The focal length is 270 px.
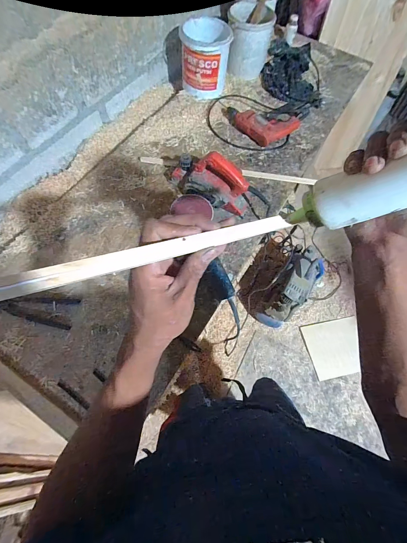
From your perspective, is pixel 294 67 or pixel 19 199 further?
pixel 294 67

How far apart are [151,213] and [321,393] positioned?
48.48 inches

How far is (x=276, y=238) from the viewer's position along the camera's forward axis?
59.01 inches

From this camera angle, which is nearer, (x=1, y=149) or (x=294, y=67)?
(x=1, y=149)

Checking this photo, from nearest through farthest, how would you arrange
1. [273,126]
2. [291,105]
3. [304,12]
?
[273,126] → [291,105] → [304,12]

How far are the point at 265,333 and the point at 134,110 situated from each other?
1.236m

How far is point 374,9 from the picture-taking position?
1.369 m

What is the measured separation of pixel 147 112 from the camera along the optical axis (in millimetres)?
1068

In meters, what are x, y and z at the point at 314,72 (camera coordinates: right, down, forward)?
(0.479, -0.857, 1.154)

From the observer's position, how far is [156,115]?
1.014m

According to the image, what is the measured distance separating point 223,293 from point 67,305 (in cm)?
41.2

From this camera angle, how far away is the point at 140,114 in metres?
1.054

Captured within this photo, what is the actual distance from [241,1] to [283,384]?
5.572ft

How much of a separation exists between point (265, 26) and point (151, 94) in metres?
0.496

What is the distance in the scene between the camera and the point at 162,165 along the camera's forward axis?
918mm

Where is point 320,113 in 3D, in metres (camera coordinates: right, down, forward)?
(0.457, -0.616, 1.046)

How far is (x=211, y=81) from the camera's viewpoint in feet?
3.308

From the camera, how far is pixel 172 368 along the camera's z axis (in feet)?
2.159

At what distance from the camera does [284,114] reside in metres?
1.044

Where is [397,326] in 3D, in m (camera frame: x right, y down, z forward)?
(0.205, 0.059, 0.283)

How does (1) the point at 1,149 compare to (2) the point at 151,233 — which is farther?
(1) the point at 1,149

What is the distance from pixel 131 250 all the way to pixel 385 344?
288 mm

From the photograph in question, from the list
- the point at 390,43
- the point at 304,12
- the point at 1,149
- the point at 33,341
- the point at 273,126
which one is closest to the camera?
the point at 33,341
